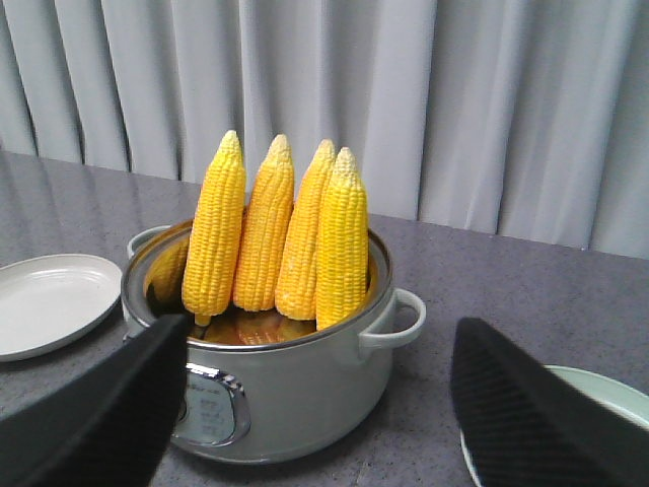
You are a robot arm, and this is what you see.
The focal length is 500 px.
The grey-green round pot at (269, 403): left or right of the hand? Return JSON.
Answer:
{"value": "left"}
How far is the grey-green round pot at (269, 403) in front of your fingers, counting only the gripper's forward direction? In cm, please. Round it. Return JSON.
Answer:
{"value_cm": 20}
